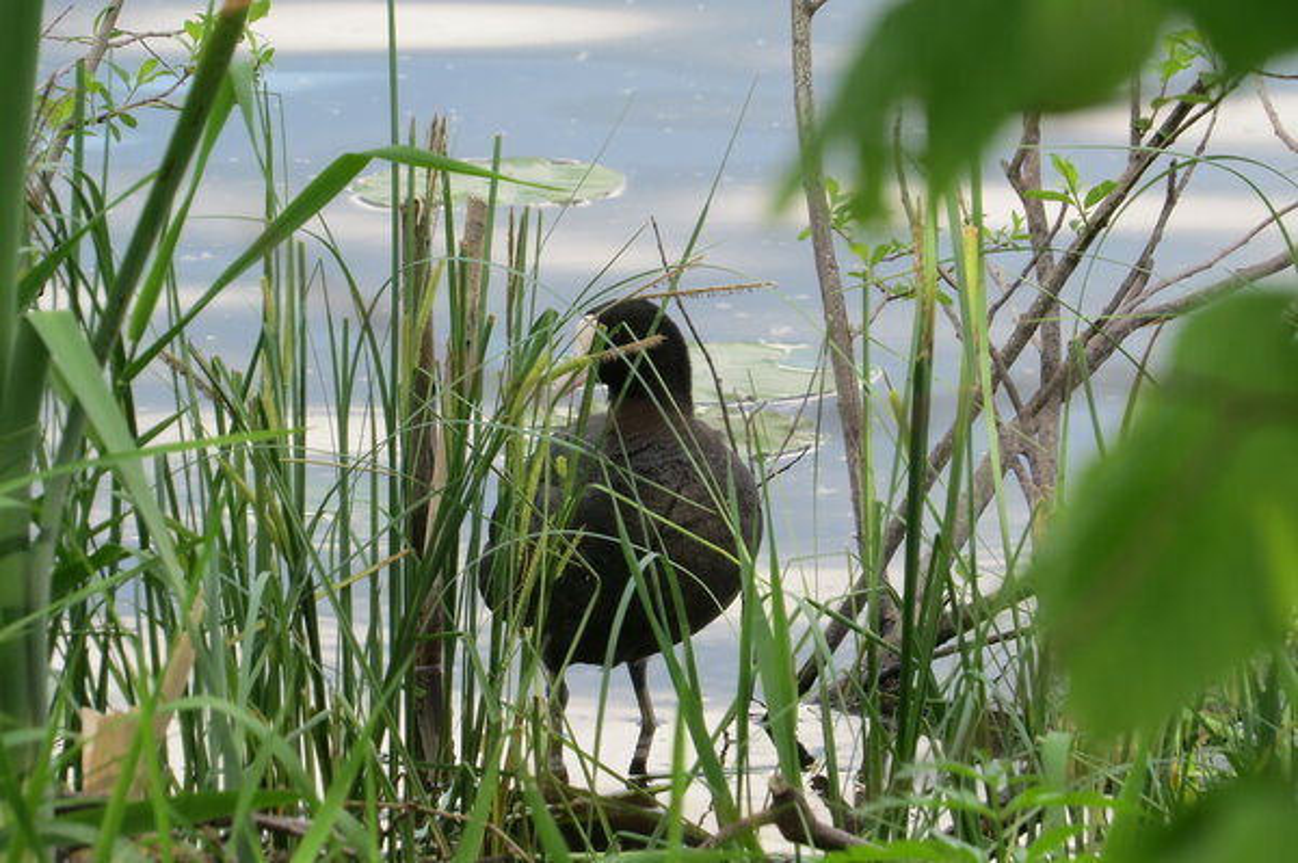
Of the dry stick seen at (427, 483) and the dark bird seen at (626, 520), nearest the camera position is the dry stick.
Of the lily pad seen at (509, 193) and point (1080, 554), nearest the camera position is point (1080, 554).
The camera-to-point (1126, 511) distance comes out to 85.8 centimetres.
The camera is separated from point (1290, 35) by 86.2 centimetres.
